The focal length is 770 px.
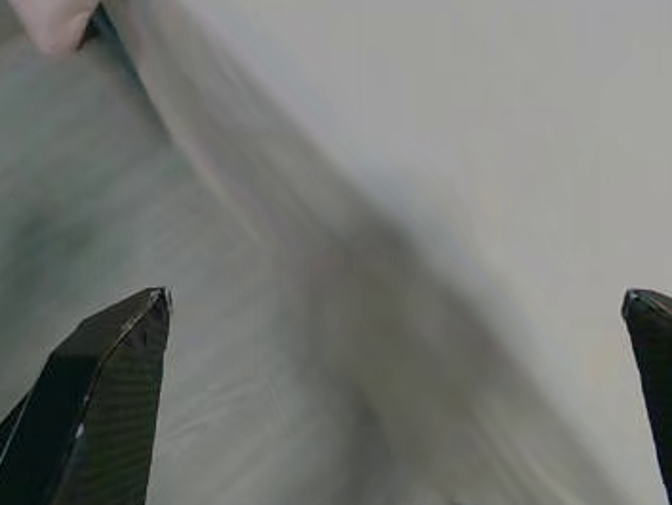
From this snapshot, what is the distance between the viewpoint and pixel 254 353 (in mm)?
848

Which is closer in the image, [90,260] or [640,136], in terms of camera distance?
[640,136]

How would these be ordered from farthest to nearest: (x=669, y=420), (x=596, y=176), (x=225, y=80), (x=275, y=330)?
(x=275, y=330), (x=225, y=80), (x=596, y=176), (x=669, y=420)

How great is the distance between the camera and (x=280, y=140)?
1.404 feet

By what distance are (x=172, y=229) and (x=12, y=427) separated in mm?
822

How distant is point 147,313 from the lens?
10.3cm

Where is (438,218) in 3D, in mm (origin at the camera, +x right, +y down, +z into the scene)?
(50, -17, 372)

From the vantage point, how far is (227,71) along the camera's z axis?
1.456ft

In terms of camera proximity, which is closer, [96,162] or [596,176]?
[596,176]

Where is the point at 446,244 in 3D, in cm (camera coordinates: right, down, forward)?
(5.3, -0.4, 36.8)

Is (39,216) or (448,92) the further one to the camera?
(39,216)

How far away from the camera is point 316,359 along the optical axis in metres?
0.844

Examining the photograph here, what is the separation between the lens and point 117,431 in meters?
0.087

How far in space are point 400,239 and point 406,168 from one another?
0.117 ft

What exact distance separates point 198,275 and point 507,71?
0.545 m

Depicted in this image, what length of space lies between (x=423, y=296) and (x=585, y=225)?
83 mm

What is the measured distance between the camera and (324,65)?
0.420m

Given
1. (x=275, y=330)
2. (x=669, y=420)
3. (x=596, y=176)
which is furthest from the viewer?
(x=275, y=330)

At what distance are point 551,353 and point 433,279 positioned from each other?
2.56 inches

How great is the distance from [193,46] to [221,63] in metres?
0.031

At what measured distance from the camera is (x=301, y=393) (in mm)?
834

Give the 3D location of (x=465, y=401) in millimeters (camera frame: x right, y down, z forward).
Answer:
(63, 72, 380)

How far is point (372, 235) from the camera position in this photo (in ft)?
1.296
